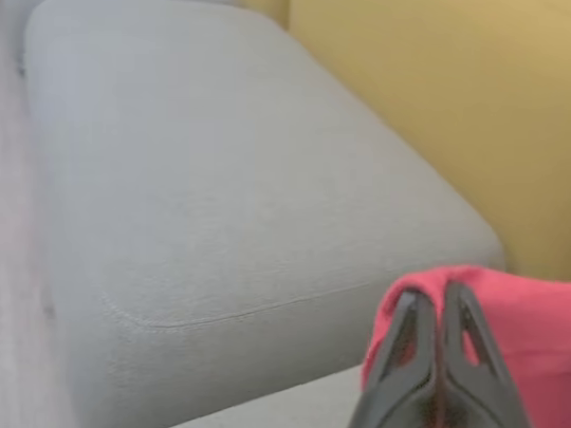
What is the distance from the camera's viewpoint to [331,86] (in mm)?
1132

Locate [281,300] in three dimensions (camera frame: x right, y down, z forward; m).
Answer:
(-0.003, 0.098, 0.603)

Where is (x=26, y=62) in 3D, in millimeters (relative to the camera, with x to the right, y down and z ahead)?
(-510, -305, 1248)

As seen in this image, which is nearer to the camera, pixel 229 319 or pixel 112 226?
pixel 229 319

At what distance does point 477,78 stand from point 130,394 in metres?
0.677

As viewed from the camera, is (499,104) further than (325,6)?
No

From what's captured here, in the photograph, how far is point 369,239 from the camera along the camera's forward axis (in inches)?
26.68

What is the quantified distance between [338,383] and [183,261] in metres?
0.233

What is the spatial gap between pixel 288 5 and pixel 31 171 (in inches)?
30.49

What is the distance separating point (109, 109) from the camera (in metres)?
0.896

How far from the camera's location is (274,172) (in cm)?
77.2

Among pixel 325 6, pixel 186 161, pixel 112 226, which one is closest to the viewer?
pixel 112 226

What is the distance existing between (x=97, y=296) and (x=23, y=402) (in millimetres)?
375

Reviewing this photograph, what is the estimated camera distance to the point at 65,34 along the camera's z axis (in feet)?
3.808

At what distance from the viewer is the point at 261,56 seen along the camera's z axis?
46.52 inches

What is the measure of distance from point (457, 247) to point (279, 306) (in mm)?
276

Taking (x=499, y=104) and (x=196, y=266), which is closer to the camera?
(x=196, y=266)

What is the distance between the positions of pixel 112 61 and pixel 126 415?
2.241 ft

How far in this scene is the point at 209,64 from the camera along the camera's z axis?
108.8 centimetres

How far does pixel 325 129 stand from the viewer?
91.5cm

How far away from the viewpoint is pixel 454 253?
2.282ft

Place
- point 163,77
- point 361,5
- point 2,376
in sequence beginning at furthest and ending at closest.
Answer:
point 361,5, point 163,77, point 2,376

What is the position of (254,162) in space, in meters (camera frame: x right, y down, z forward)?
(-0.040, -0.073, 0.791)
